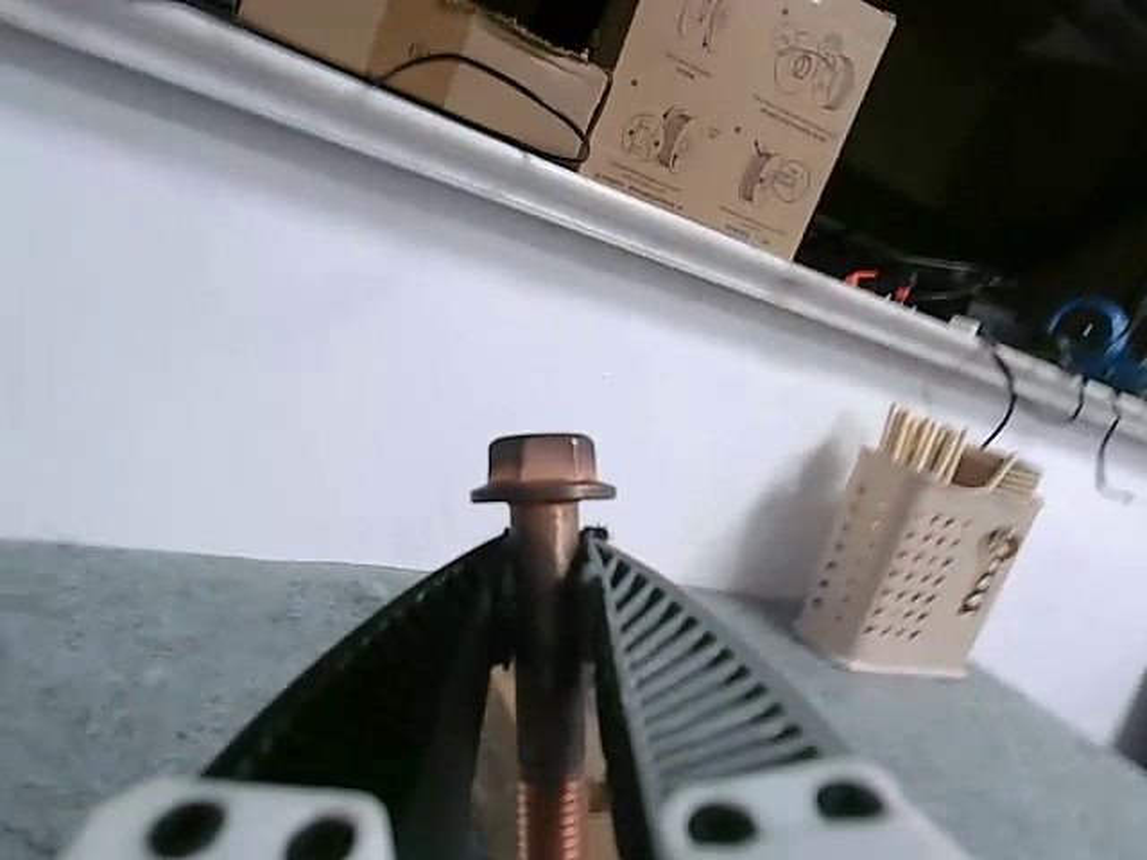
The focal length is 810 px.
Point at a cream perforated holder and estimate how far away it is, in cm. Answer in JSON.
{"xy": [925, 538], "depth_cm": 57.3}
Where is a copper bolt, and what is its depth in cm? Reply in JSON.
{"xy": [540, 473], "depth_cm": 11.3}
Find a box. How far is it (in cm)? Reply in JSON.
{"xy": [735, 99], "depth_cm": 53.4}
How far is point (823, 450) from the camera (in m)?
0.658
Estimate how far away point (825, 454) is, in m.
0.661
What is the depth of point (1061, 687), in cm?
85.0
